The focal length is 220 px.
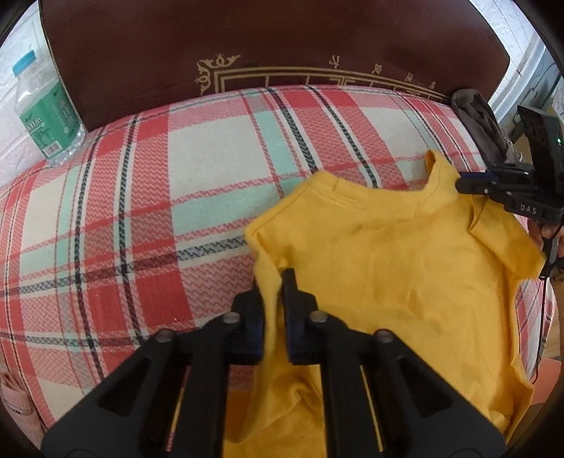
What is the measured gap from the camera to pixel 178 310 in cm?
11.9

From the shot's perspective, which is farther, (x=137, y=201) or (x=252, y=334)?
(x=137, y=201)

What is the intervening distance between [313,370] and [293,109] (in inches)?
9.14

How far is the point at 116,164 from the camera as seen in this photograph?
164mm

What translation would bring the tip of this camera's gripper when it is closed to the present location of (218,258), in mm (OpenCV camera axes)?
(-37, -14, 6)

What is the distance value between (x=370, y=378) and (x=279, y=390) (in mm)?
63

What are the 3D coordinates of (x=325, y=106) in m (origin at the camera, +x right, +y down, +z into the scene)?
(0.055, -0.136, 0.214)

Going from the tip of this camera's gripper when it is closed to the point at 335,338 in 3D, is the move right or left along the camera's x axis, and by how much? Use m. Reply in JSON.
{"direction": "right", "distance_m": 0.022}

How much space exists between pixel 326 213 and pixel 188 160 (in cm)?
12.1

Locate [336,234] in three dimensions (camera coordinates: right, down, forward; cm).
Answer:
(4.2, 0.5, 14.7)

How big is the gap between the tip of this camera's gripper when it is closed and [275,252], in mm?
20

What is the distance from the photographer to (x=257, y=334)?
7.9 centimetres

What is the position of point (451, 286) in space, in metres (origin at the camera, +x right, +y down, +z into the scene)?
(0.154, 0.052, 0.139)

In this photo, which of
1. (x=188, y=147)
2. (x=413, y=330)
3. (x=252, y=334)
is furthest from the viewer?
(x=188, y=147)

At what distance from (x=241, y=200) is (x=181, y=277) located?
7.0cm

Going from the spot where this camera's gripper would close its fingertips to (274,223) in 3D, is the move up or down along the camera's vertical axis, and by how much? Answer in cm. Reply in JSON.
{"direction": "up", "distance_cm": 3.7}

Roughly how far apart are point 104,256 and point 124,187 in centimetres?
6.3

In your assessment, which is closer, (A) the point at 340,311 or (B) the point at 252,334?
(B) the point at 252,334

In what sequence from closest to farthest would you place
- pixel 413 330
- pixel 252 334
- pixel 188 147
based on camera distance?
pixel 252 334 < pixel 413 330 < pixel 188 147

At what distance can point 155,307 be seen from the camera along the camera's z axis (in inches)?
4.63

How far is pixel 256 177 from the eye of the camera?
16.7 cm

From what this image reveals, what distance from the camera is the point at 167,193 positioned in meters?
0.153

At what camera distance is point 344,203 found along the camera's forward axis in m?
0.153

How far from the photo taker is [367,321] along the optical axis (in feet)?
0.408

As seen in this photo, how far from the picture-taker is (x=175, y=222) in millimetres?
144

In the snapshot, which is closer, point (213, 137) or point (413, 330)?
point (413, 330)

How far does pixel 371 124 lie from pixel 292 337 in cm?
23.3
